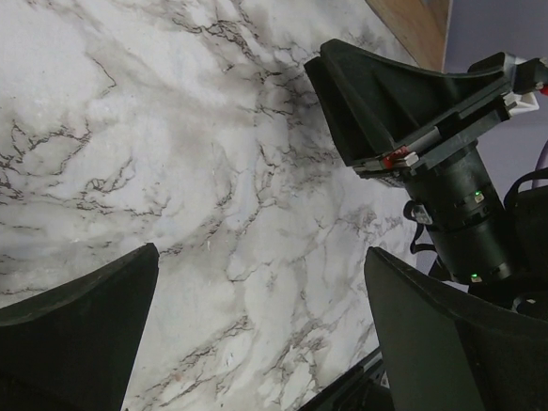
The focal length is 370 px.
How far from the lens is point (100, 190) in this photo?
170 millimetres

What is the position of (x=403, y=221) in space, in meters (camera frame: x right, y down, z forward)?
(0.221, 0.027, 0.625)

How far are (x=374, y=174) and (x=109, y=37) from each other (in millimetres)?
184

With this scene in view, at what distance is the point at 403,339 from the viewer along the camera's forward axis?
10.3cm

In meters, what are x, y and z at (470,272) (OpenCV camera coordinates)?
(0.144, 0.049, 0.266)

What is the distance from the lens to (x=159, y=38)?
18.7 cm

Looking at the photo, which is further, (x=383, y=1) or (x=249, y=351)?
(x=383, y=1)

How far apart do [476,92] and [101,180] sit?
221mm

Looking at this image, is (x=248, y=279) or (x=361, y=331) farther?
(x=361, y=331)

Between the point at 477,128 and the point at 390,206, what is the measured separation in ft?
1.08

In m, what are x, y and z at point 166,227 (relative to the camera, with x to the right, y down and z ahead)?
(-0.060, 0.012, 0.206)

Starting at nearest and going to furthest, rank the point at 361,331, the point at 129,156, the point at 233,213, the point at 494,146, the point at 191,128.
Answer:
1. the point at 129,156
2. the point at 191,128
3. the point at 233,213
4. the point at 361,331
5. the point at 494,146

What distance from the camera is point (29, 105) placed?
0.14 meters

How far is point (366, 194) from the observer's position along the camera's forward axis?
461 mm

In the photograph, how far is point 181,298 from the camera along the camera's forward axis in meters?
0.22

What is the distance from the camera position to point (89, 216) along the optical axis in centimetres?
16.7

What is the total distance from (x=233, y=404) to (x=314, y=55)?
0.29m

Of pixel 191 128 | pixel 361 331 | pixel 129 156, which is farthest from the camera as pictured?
pixel 361 331

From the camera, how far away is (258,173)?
271 mm

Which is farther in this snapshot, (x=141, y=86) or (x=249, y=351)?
(x=249, y=351)

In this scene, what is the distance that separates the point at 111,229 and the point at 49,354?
0.11 m

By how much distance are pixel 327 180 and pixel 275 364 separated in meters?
0.18

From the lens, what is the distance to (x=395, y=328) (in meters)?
0.11
